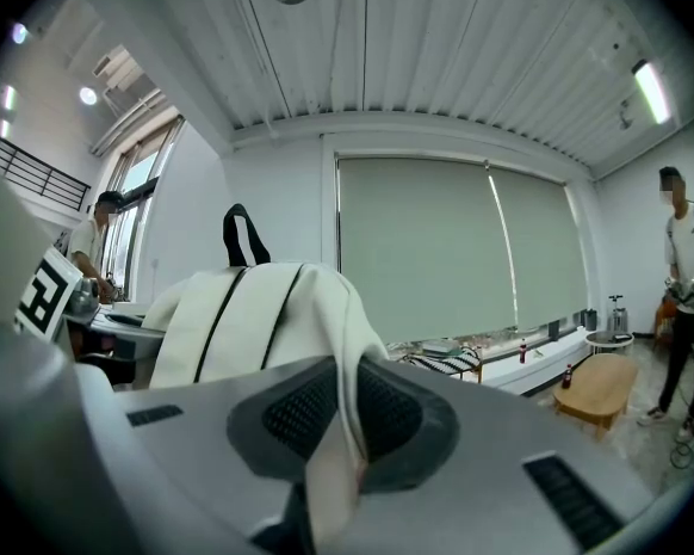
What's the camera's distance to point (413, 118) in cm? Round it. Say it as you would aloud. -> One hundred thirty-three centimetres
What's the camera's distance to point (217, 118) in cm? Round it. Say it as you would aloud. -> One hundred fourteen centimetres
What's the camera's distance to point (313, 182) in cm? Round it. Say it as you would aloud. -> One hundred forty-two centimetres
What's the camera's distance to point (428, 251) in cm? Round it. Say it as you would aloud. -> One hundred fifty-one centimetres
